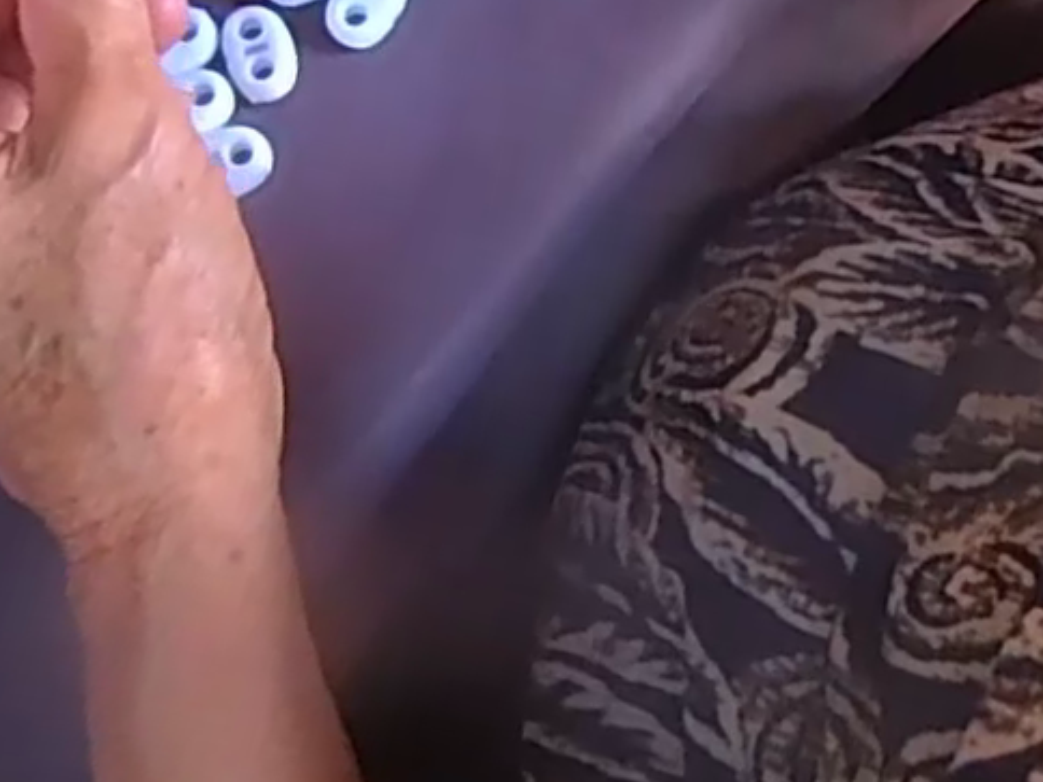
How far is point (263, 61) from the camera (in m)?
0.30
